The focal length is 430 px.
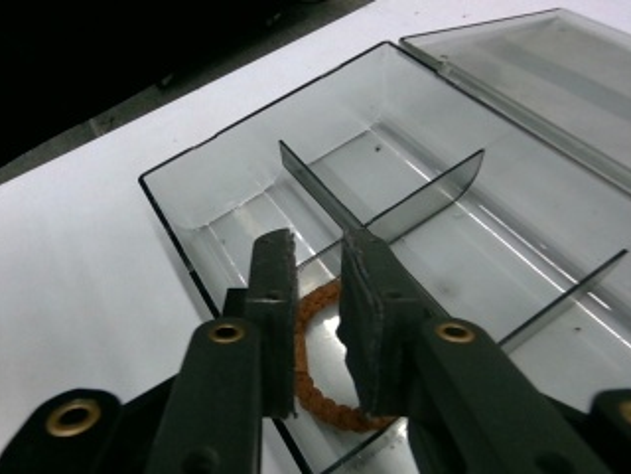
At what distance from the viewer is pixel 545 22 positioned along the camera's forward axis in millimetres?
248

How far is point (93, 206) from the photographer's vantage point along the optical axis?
220 mm

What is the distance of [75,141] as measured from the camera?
3.923 ft

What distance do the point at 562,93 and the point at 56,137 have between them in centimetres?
131.9

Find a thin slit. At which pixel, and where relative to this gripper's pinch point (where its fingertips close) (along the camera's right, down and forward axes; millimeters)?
[316,283], offset (1, 12, 56)

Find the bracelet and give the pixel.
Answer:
(320, 401)

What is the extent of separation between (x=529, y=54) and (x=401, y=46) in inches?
3.24

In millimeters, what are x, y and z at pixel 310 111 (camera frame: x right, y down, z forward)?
(-3, -55, 190)

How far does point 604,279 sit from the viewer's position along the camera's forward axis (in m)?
0.16

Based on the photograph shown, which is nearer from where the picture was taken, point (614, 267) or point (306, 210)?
point (614, 267)

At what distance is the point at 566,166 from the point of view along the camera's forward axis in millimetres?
148

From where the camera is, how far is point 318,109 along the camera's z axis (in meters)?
0.19

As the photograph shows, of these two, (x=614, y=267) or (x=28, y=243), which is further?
(x=28, y=243)

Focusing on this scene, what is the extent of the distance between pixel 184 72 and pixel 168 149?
1.20 meters

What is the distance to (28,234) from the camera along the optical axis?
0.702 feet

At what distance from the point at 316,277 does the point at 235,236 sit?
0.05m

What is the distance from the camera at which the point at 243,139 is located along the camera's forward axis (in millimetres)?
180

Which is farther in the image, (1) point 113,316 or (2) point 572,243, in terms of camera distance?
(1) point 113,316

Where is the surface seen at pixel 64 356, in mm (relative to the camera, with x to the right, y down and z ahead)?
(-107, 51, 173)
